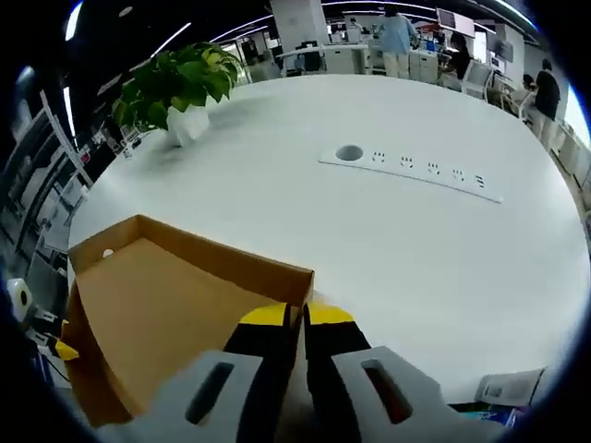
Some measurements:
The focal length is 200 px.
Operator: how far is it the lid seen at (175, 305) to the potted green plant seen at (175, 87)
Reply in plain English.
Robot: Straight-line distance, the lid seen at (175, 305) to the potted green plant seen at (175, 87): 44.8 centimeters.
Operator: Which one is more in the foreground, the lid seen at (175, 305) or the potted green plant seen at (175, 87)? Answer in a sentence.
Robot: In the depth comparison of the lid seen at (175, 305) and the potted green plant seen at (175, 87), the closer one is the lid.
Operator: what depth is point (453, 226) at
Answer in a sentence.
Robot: The image puts point (453, 226) at a depth of 16.3 centimeters.
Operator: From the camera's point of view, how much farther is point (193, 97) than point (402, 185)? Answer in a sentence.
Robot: The offset in depth of point (193, 97) relative to point (402, 185) is 13.6 centimeters.
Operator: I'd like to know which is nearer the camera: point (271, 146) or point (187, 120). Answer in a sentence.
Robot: Out of point (271, 146) and point (187, 120), closest to the camera is point (271, 146).
